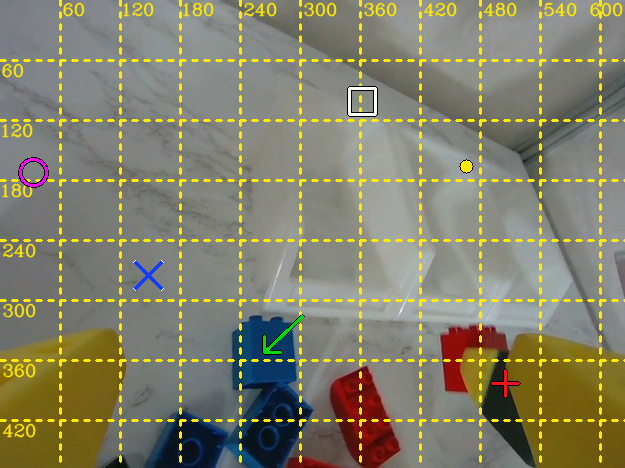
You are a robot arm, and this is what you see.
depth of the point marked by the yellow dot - 42 cm
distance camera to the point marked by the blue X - 26 cm
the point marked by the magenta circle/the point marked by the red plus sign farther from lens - the point marked by the magenta circle
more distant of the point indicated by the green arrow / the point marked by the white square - the point marked by the white square
